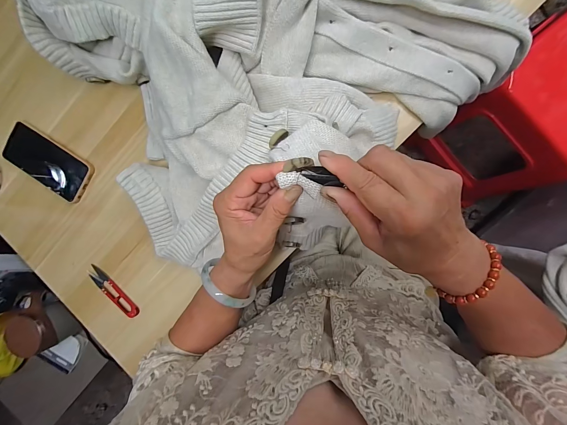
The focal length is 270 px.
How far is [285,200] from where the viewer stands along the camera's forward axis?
0.792 feet

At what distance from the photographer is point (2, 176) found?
0.502 m

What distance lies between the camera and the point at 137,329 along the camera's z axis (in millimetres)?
482

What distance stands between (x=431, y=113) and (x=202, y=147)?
12.85 inches

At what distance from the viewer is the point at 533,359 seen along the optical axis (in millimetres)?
255

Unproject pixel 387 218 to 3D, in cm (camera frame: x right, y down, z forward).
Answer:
(7.4, 0.4, 19.4)

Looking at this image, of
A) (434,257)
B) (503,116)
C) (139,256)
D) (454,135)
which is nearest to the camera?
(434,257)

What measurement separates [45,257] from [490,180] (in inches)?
44.73

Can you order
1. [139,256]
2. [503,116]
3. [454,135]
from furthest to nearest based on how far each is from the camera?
[454,135]
[503,116]
[139,256]

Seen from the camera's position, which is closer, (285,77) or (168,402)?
(168,402)

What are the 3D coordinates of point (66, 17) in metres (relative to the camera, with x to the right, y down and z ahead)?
(-0.286, -0.257, 0.359)

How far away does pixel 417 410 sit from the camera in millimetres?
210

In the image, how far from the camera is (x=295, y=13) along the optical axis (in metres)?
0.314

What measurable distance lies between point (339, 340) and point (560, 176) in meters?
0.686

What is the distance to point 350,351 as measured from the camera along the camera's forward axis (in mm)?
267

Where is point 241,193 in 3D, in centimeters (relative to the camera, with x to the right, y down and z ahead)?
(-3.8, -1.8, 24.9)

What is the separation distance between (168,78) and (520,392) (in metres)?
0.458

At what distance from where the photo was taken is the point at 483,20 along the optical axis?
1.149 ft

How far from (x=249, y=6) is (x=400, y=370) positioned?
0.396 metres

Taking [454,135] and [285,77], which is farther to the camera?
[454,135]

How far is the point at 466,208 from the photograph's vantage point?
1.073 m

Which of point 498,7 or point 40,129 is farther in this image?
point 40,129

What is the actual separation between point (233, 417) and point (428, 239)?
0.206m
